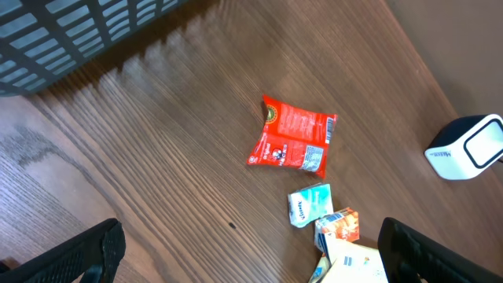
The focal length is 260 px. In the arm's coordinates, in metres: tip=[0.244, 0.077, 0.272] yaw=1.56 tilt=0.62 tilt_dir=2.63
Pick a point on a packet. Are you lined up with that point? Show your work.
Packet: at (292, 145)
Spot straight below the gripper: (185, 179)
Offset right in the picture ≈ 0.153 m
Offset up in the picture ≈ 0.053 m
Picture right, in the arm's axes = (cos(yaw), sin(yaw)) = (cos(1.56), sin(1.56)) = (0.011, 1.000)
Picture up, in the arm's axes = (-sin(yaw), cos(yaw)) = (-1.000, 0.011)
Move = offset right * picture right + offset up * picture up = 0.153 * (0.011, 1.000) + 0.053 * (-1.000, 0.011) = (-0.051, 0.154) m
New position = tip + move = (0.244, 0.077) + (-0.051, 0.154) = (0.193, 0.231) m
Length of the move = sqrt((-0.051)^2 + 0.154^2) = 0.162 m
Lined up (within 0.02 m)? 0.162 >= 0.02, so no
